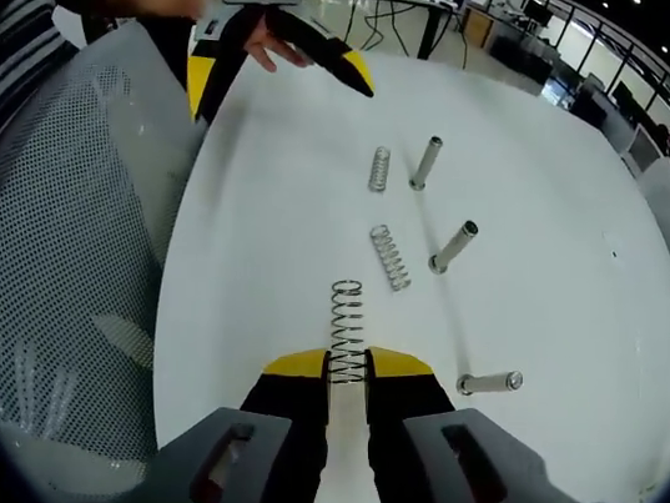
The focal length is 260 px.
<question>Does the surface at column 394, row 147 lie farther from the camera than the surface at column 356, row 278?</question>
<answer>Yes.</answer>
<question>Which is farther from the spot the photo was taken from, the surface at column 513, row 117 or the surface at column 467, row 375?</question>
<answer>The surface at column 513, row 117.</answer>
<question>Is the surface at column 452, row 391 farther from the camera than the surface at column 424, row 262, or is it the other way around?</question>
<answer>The surface at column 424, row 262.</answer>
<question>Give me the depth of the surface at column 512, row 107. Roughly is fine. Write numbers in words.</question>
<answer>Forty centimetres.</answer>
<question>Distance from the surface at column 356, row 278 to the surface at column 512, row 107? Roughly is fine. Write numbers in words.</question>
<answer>Fifty-two centimetres.</answer>
